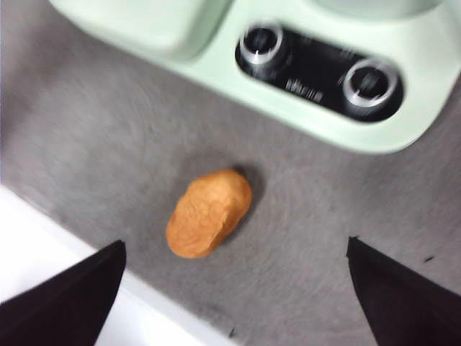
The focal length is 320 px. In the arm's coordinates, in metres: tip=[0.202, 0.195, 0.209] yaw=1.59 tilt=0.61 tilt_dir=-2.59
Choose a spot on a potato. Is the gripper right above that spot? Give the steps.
Potato: pixel (209, 213)
Spot straight below the gripper: (302, 232)
Offset right in the image ≈ -0.072 m
Offset up in the image ≈ 0.015 m
Image right, in the arm's axes = (cos(yaw), sin(yaw)) = (cos(1.59), sin(1.59)) = (-0.019, 1.000)
Image up, in the arm's axes = (-sin(yaw), cos(yaw)) = (-1.000, -0.019)
Move = offset right × image right + offset up × image up = -0.072 × (-0.019, 1.000) + 0.015 × (-1.000, -0.019) = (-0.014, -0.072) m
New position = tip + move = (0.202, 0.195) + (-0.014, -0.072) = (0.188, 0.123) m
Distance to move = √((-0.014)² + (-0.072)²) = 0.073 m
Lined up (within 0.02 m)? 0.073 ≥ 0.02, so no
